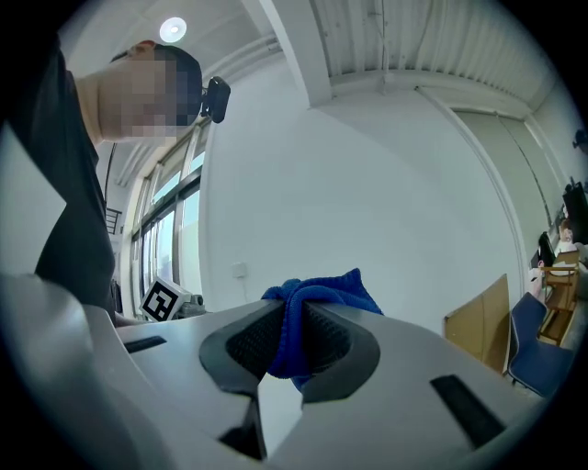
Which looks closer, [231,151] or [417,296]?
[417,296]

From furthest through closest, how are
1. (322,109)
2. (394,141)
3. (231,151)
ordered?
(231,151) > (322,109) > (394,141)

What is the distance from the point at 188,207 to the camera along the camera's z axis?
1.63m

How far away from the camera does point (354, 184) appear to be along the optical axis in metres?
0.71

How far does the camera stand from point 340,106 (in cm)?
84.7

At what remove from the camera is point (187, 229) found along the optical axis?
59.56 inches

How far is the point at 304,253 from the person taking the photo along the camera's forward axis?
0.71m

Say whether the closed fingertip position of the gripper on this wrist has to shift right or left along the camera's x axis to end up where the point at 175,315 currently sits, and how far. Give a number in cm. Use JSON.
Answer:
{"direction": "left", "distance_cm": 17.2}

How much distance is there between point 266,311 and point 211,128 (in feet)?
6.76

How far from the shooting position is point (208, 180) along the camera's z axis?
107.6 centimetres

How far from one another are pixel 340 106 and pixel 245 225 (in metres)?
1.16

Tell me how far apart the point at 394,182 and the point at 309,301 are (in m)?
0.84

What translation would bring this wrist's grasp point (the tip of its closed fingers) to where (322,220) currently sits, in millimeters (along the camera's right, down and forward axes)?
(153, -109, 616)

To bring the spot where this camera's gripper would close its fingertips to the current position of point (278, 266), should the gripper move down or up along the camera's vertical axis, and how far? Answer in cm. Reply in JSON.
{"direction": "down", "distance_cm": 14.1}

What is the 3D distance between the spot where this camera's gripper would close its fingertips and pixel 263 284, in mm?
705

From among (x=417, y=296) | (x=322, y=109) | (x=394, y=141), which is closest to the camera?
(x=417, y=296)

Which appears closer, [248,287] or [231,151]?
[248,287]

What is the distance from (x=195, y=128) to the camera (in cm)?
206.5

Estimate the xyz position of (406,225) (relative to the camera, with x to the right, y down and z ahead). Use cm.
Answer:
(56.9, -3.0, 59.1)

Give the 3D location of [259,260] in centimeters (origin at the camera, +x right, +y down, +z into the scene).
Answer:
(-20.2, 16.8, 78.0)

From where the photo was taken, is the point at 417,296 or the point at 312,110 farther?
the point at 312,110

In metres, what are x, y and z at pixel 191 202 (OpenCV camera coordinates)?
(-1.417, -0.399, 1.632)

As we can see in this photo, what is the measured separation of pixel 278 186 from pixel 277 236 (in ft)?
1.03

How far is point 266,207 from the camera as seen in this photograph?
0.84 m

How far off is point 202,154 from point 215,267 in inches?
77.63

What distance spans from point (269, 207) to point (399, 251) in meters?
0.75

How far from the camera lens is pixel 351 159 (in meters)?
0.74
